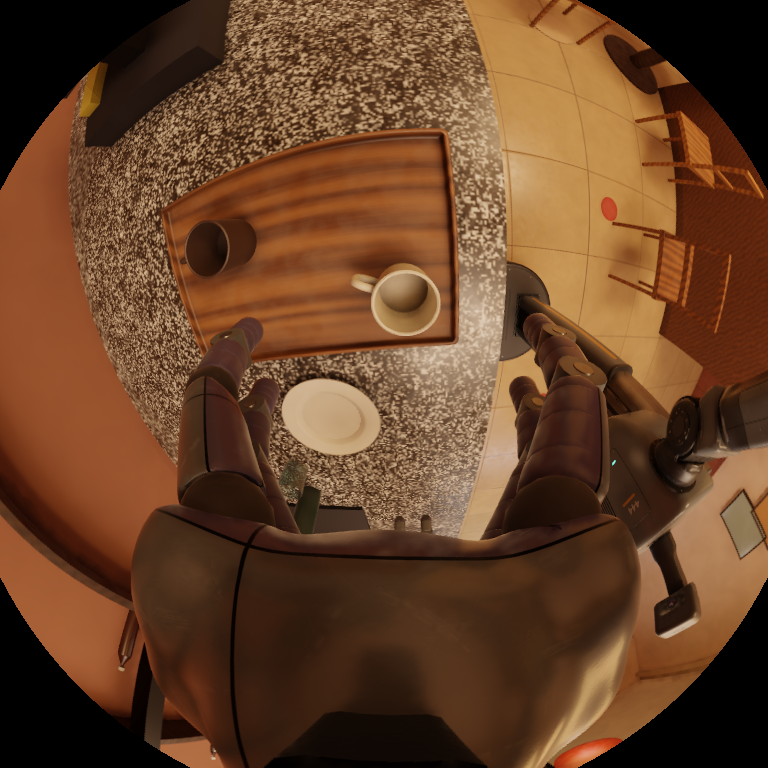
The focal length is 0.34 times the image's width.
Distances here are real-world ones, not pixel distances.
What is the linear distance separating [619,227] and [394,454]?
7.036ft

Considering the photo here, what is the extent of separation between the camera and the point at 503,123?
0.832 m

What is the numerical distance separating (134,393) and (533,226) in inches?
82.05

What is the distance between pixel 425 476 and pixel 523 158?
1.751 metres

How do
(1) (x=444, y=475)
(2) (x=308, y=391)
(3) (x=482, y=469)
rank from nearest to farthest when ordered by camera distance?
(2) (x=308, y=391) → (1) (x=444, y=475) → (3) (x=482, y=469)

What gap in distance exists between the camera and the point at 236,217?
323 mm

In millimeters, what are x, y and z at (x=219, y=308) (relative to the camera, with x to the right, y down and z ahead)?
(-318, -146, 416)

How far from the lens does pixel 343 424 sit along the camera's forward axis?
1.867 ft

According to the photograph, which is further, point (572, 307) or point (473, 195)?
point (572, 307)

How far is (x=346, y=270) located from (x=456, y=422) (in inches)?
15.39

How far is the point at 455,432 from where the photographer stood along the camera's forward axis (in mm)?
579

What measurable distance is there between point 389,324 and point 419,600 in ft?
1.150

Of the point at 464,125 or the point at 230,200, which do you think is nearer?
the point at 464,125

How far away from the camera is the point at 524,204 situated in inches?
44.14

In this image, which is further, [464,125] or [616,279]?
[616,279]

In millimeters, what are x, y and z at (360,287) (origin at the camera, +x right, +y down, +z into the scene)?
(-31, -126, 322)

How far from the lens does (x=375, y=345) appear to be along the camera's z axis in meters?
0.442

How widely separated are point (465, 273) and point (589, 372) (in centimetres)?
36.3

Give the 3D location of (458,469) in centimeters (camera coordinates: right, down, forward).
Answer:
(20.2, 23.2, 65.8)

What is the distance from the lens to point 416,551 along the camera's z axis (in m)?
0.029

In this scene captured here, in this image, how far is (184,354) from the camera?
0.484 metres

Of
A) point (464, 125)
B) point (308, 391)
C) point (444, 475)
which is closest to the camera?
point (464, 125)

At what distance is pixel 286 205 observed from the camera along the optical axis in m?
0.319
